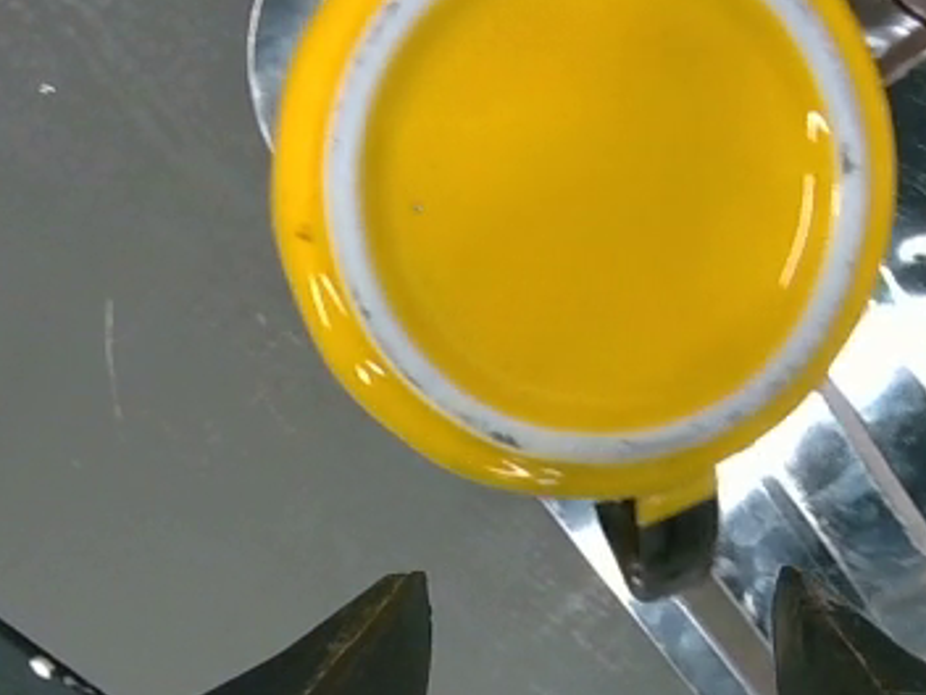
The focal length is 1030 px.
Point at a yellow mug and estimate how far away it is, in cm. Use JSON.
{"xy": [582, 169], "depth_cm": 12.8}
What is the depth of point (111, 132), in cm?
20.9
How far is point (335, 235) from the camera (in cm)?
12.3
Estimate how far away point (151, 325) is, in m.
0.222
